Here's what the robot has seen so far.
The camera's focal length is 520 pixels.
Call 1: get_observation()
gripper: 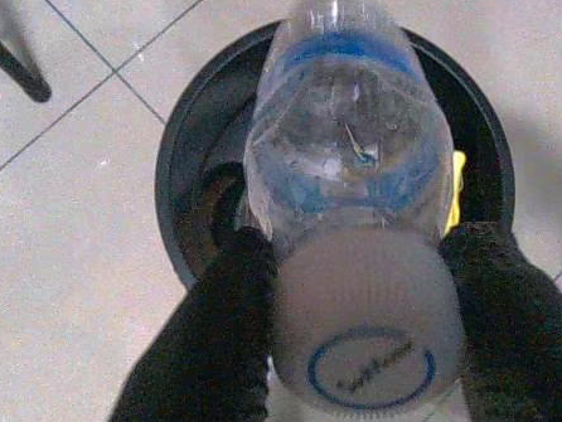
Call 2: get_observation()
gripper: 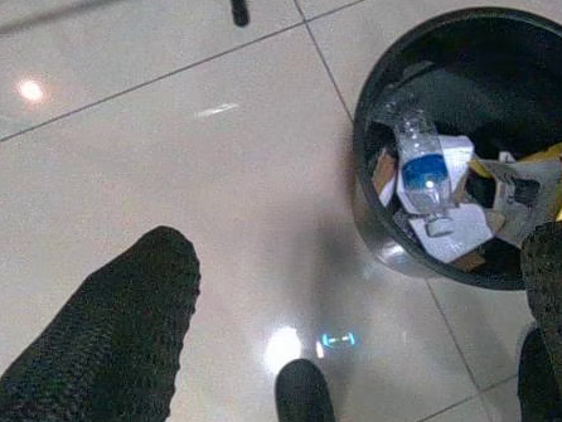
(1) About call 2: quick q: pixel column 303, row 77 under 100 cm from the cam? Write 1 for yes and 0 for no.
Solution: 1
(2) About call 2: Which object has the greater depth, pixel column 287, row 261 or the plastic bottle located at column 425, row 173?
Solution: pixel column 287, row 261
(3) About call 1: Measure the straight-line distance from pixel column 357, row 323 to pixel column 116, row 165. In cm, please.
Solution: 58.2 cm
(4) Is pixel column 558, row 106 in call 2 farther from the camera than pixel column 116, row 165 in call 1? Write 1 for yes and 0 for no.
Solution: 0
